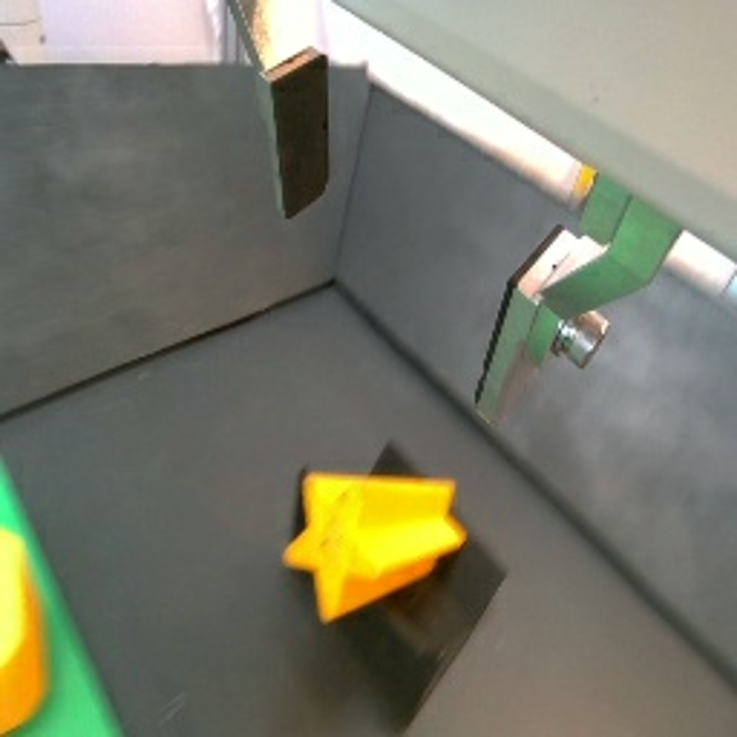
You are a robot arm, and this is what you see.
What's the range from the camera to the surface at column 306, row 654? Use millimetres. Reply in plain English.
The range from the camera to the surface at column 306, row 654 is 299 mm.
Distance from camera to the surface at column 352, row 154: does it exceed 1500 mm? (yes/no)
no
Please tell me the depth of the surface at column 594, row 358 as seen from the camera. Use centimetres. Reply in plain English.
Looking through the camera, the surface at column 594, row 358 is about 43.5 cm away.
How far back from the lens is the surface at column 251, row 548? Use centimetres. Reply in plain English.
The camera sees the surface at column 251, row 548 at a depth of 33.7 cm.
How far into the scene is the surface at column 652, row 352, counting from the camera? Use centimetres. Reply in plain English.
Along the camera's viewing axis, the surface at column 652, row 352 is 41.8 cm out.
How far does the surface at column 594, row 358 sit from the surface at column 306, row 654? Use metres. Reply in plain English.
The distance of the surface at column 306, row 654 from the surface at column 594, row 358 is about 0.333 m.
